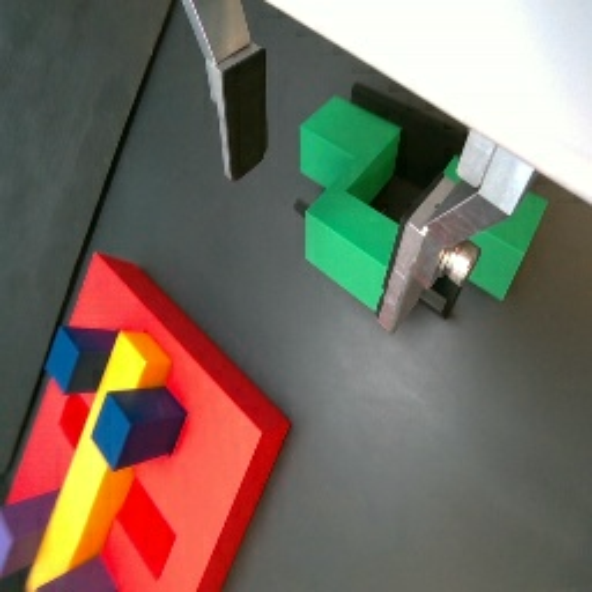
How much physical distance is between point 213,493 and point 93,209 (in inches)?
12.36

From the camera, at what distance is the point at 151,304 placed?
34.2cm

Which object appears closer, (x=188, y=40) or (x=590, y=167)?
(x=590, y=167)

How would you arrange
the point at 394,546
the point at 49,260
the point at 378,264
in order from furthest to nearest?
the point at 49,260, the point at 394,546, the point at 378,264

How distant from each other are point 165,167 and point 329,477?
11.91 inches

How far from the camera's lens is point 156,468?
11.99 inches

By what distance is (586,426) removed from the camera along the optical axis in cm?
22.7

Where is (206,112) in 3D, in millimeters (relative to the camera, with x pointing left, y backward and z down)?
(89, -389, -151)

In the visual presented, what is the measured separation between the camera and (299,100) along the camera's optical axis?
13.41 inches

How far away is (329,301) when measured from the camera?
0.309 metres

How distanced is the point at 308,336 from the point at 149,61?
1.078ft

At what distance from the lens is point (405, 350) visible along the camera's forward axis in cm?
27.9

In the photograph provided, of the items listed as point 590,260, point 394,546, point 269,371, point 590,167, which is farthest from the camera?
point 269,371

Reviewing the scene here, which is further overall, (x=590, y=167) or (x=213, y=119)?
(x=213, y=119)

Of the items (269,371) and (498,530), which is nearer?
(498,530)

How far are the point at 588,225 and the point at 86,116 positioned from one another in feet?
1.595

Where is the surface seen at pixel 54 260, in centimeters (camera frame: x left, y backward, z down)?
(28.8, -44.1, -3.5)

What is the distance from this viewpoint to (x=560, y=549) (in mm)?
227

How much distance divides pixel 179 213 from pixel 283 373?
17.9 cm

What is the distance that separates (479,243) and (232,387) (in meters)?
0.197

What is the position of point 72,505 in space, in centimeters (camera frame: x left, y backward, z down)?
(18.3, -30.3, 13.1)

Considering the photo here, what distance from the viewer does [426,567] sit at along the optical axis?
25.8cm

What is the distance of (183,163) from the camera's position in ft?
1.300
